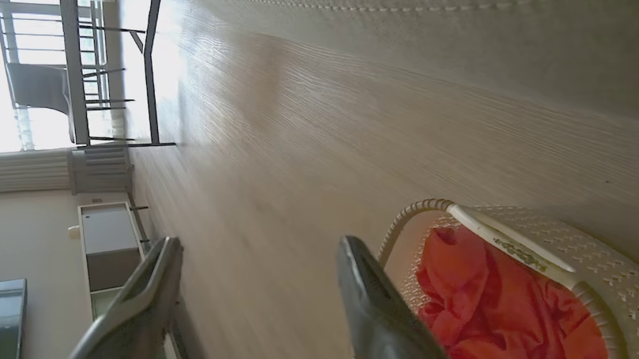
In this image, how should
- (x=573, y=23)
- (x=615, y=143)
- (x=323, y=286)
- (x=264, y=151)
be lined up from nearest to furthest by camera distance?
(x=573, y=23) < (x=615, y=143) < (x=323, y=286) < (x=264, y=151)

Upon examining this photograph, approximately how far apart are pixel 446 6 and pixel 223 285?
147.3cm

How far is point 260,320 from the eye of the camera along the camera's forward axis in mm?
1202

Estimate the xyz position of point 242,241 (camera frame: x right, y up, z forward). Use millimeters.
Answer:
(-251, -203, 1254)

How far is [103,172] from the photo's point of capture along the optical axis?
11.301ft

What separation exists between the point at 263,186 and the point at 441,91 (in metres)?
0.627

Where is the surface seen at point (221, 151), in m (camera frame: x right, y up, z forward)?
(-0.344, 0.099, 1.339)

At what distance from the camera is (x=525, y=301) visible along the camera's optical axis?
1.325 ft

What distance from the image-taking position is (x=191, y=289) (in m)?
1.948

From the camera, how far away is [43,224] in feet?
10.163

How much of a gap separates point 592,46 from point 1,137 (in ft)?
14.719

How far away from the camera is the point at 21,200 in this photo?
3.357 metres

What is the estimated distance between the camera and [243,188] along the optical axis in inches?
47.51

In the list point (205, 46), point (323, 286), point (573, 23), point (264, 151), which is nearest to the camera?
point (573, 23)

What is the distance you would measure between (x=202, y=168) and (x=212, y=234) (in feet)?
0.904

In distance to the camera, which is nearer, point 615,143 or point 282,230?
point 615,143

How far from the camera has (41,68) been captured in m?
3.035

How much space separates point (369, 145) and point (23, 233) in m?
3.488

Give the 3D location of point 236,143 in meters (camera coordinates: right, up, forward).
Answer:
(-0.262, 0.114, 1.211)

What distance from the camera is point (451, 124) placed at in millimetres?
548

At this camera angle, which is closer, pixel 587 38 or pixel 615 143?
pixel 587 38

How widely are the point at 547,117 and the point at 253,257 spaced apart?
0.909 metres

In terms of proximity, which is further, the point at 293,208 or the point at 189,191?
the point at 189,191
